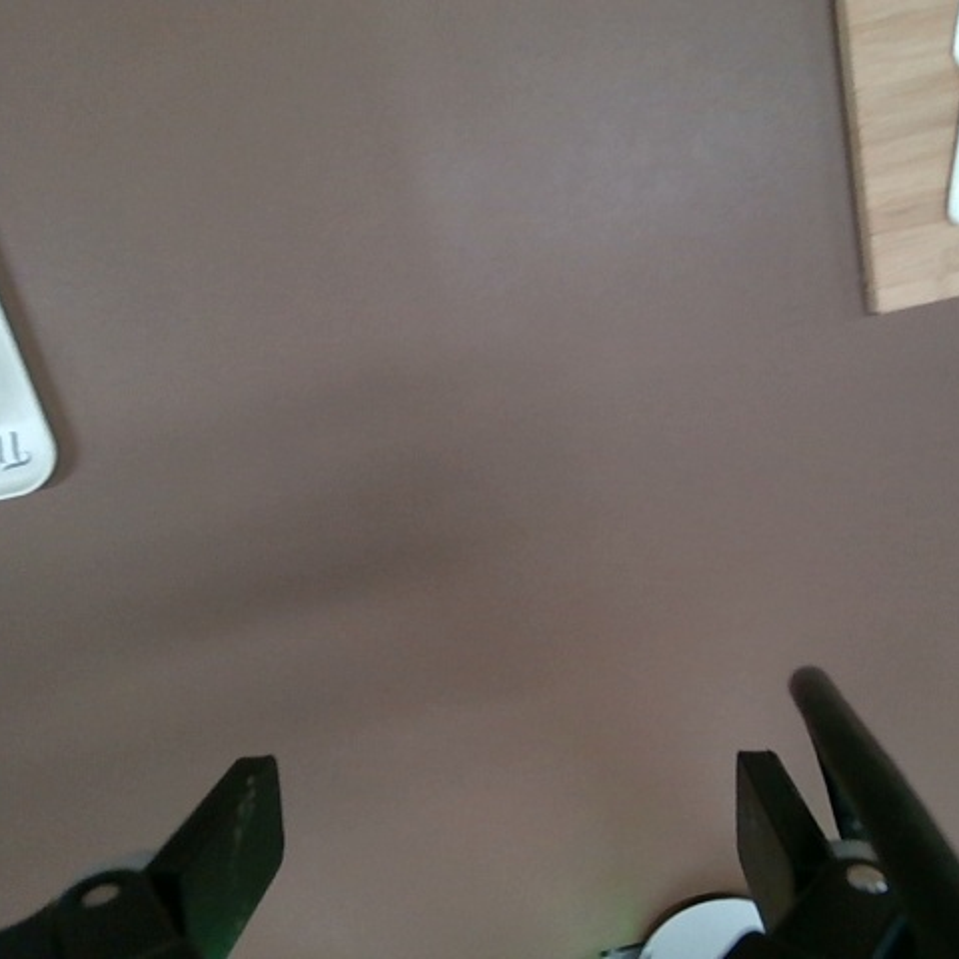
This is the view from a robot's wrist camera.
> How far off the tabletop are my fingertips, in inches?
16.0 in
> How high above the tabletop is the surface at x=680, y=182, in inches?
0.0 in
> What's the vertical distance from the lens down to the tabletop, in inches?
21.6 in
